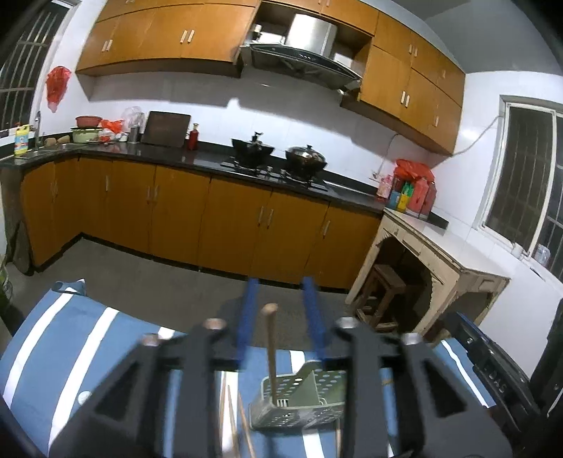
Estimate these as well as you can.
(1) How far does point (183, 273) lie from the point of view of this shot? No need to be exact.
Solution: about 139 cm
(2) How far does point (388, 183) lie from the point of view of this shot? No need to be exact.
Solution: about 180 cm
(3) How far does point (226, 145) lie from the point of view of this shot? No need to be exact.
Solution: about 164 cm
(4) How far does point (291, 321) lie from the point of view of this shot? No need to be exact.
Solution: about 127 cm
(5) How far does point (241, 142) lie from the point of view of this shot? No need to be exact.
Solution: about 132 cm
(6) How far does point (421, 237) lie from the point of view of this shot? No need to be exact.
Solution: about 95 cm
